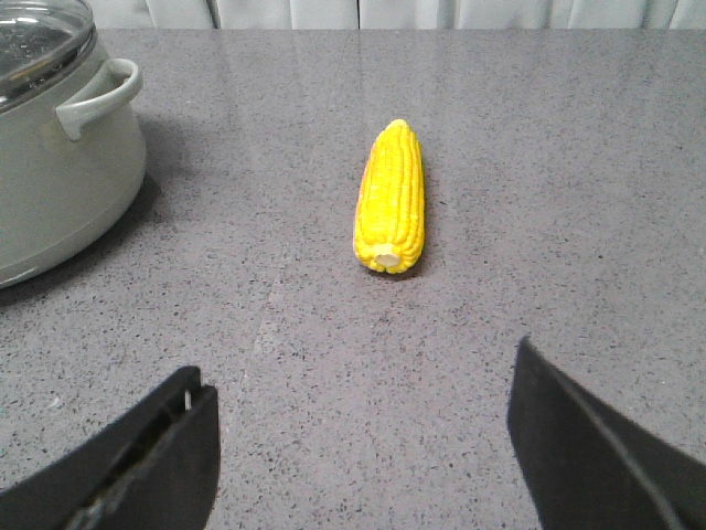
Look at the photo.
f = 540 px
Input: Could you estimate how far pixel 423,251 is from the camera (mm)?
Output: Looks like 419 mm.
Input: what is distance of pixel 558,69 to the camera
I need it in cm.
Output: Approximately 62.3 cm.
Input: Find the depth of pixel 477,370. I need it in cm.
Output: Pixel 477,370 sits about 33.9 cm away.
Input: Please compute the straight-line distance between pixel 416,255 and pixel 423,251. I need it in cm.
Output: Looks like 3.7 cm.
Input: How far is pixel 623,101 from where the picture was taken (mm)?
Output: Its depth is about 564 mm.
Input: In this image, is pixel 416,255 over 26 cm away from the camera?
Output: yep
